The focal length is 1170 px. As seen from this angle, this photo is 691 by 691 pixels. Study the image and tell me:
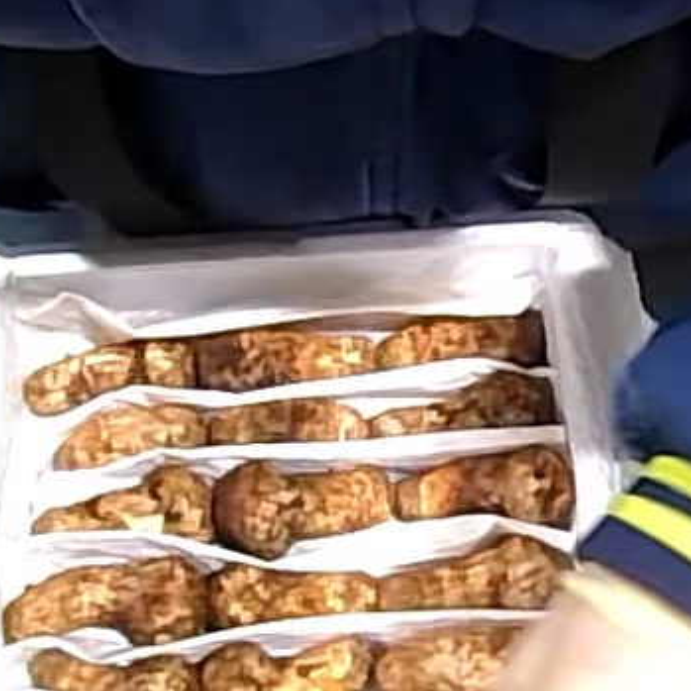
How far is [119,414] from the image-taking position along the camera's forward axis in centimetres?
42.4

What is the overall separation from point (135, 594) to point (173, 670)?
0.094 feet

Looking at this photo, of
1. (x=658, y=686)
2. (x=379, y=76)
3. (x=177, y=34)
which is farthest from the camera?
(x=379, y=76)

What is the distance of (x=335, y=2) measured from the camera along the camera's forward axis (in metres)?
0.202

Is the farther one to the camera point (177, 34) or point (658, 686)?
point (658, 686)

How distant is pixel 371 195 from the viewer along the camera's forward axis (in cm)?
37.5

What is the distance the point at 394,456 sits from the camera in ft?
1.364

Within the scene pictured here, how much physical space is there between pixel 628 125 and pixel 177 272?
6.66 inches

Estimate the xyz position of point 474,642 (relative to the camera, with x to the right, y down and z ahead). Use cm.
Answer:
(4.1, 9.5, 37.8)

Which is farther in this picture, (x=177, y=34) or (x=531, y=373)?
(x=531, y=373)

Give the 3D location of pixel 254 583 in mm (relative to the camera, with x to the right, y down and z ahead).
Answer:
(-30, 79, 391)

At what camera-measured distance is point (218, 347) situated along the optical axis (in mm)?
431

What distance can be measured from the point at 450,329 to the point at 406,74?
0.127 meters

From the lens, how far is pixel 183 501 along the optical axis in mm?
408

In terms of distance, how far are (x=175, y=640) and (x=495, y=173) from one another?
18.4 cm

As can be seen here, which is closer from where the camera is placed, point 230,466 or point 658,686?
point 658,686

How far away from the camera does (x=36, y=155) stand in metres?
0.374

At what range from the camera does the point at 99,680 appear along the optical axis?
37.9 cm

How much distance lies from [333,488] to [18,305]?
5.10 inches

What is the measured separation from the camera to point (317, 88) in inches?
13.40

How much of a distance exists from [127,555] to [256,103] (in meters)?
0.165

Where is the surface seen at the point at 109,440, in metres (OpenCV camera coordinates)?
(-0.085, 0.034, 0.421)

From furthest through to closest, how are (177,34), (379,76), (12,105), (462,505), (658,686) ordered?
1. (462,505)
2. (12,105)
3. (379,76)
4. (658,686)
5. (177,34)
